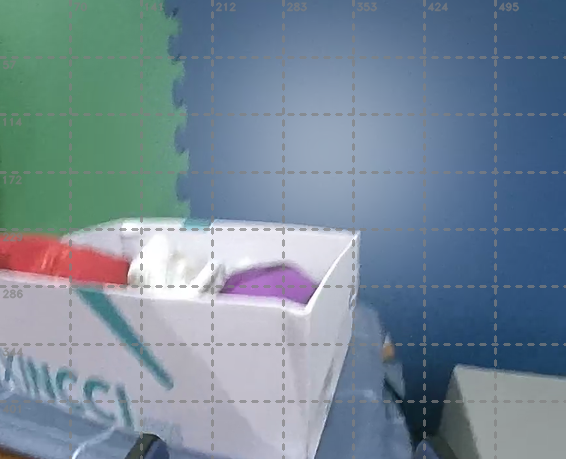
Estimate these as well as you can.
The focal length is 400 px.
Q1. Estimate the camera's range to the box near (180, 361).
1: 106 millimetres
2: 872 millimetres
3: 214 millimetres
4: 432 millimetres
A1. 3: 214 millimetres

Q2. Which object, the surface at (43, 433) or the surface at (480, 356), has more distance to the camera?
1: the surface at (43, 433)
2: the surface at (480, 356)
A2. 2: the surface at (480, 356)

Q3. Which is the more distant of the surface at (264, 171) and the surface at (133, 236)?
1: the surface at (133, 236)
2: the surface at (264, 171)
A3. 2: the surface at (264, 171)

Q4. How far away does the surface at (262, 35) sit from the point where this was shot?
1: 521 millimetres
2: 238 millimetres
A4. 1: 521 millimetres

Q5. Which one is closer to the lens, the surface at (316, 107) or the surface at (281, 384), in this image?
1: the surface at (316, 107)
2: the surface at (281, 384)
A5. 2: the surface at (281, 384)

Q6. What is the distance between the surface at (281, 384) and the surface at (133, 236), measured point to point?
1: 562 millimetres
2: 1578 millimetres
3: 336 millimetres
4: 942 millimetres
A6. 3: 336 millimetres

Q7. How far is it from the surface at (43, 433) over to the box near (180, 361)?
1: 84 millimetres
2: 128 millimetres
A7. 2: 128 millimetres

